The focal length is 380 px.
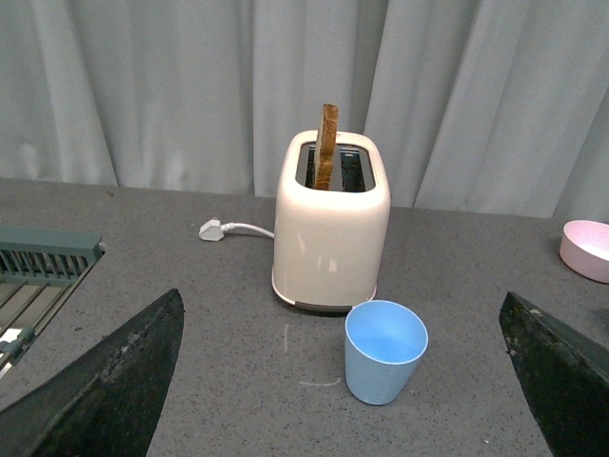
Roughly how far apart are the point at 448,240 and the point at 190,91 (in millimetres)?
498

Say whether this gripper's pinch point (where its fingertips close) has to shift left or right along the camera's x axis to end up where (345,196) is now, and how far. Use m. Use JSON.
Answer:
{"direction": "right", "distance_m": 0.035}

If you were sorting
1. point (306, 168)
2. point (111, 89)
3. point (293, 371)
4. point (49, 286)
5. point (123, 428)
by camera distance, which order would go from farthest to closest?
point (111, 89) > point (49, 286) > point (306, 168) > point (293, 371) > point (123, 428)

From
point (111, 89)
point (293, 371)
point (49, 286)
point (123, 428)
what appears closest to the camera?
point (123, 428)

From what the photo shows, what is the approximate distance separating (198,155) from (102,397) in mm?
673

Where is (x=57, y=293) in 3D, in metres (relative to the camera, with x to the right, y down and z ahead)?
(-0.372, 0.090, 0.568)

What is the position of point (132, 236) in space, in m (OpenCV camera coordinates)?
(-0.272, 0.004, 0.601)

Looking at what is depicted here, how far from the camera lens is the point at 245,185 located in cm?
73.0

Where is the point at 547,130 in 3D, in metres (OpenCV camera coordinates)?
(0.405, -0.171, 0.625)

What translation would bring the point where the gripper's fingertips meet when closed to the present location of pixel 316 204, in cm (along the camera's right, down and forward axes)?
(0.4, -5.2, 29.4)

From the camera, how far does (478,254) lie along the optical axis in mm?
611

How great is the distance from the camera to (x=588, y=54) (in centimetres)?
56.1

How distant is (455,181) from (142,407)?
684 mm

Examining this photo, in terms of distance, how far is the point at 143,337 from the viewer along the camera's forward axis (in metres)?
0.078

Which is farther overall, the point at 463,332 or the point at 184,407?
the point at 463,332

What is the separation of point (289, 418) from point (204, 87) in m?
0.517

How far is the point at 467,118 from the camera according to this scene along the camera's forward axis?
60.9 centimetres

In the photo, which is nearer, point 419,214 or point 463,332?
point 463,332

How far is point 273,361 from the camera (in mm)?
419

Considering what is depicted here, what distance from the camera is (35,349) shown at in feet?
1.362

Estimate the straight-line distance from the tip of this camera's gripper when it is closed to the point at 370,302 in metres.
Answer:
0.296

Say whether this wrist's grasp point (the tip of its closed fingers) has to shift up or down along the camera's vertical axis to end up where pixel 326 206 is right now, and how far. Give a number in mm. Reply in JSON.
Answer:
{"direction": "up", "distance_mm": 50}

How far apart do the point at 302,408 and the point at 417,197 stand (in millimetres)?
459

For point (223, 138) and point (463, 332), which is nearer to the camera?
point (463, 332)

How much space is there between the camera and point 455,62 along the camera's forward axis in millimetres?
580

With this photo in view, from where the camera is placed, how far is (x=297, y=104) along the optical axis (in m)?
0.631

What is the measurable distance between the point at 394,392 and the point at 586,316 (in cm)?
32.7
